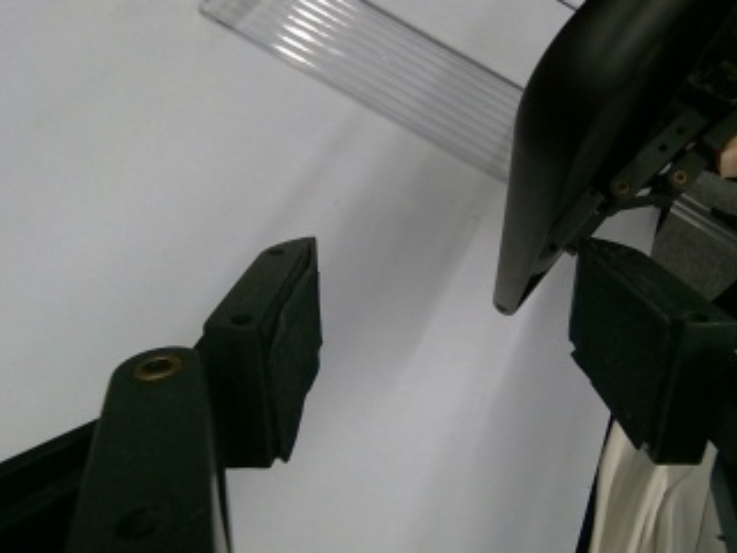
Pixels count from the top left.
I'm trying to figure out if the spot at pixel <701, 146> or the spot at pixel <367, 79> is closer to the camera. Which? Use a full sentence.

Of the two, the spot at pixel <701, 146> and the spot at pixel <367, 79>, the one nearest the camera is the spot at pixel <701, 146>.

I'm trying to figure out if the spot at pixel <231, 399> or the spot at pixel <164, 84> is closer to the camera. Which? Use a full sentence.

Of the two, the spot at pixel <231, 399> and the spot at pixel <164, 84>, the one nearest the camera is the spot at pixel <231, 399>.

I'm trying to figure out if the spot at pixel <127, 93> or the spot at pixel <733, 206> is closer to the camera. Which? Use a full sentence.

Of the two, the spot at pixel <127, 93> and the spot at pixel <733, 206>, the one nearest the camera is the spot at pixel <127, 93>.

